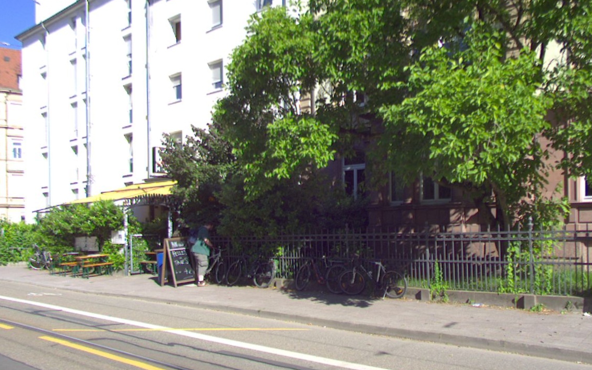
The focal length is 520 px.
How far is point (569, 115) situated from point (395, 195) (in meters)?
6.78

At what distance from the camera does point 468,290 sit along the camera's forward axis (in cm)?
1067

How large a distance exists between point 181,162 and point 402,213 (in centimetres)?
692

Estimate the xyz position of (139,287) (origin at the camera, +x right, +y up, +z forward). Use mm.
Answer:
(-4666, -3002, 15587)

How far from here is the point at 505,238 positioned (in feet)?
39.0

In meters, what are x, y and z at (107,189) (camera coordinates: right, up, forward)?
(-11.07, -0.31, 31.28)

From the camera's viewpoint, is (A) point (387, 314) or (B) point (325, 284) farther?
(B) point (325, 284)

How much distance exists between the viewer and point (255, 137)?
12.3 meters

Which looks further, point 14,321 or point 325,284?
point 325,284

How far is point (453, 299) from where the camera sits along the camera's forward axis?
34.2 ft

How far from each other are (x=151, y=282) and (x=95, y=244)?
4387mm

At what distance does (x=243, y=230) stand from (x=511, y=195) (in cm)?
714

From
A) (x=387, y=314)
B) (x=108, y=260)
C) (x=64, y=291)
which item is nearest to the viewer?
(x=387, y=314)

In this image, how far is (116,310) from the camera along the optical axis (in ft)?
36.5

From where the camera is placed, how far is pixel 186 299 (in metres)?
12.7

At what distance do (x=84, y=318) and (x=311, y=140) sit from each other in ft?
18.1

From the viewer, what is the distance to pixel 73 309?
439 inches

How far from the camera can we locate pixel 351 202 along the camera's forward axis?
1725 cm

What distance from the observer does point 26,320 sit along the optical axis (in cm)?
928

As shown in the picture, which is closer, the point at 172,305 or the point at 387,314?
the point at 387,314

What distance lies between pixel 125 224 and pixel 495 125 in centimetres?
1432

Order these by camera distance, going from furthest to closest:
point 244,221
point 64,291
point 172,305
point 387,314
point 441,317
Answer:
point 64,291, point 244,221, point 172,305, point 387,314, point 441,317

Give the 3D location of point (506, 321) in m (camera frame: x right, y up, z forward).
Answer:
(3.57, -2.25, 8.51)
